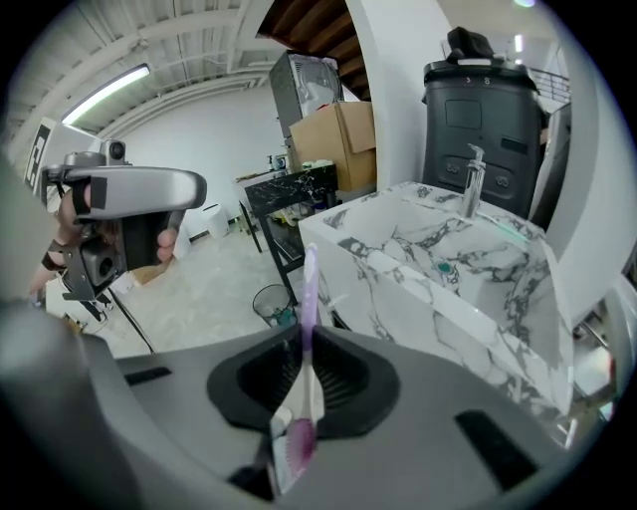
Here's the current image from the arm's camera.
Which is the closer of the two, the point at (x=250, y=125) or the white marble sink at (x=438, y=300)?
The white marble sink at (x=438, y=300).
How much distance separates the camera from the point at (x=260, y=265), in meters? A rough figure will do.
Roughly 1.62 meters.
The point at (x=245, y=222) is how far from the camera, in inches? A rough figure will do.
Roughly 99 inches.
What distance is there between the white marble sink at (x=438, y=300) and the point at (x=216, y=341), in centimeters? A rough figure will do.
Roughly 133 centimeters.
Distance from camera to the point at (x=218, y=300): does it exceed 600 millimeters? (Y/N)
Y.
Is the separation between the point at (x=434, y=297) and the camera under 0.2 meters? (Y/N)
Y.
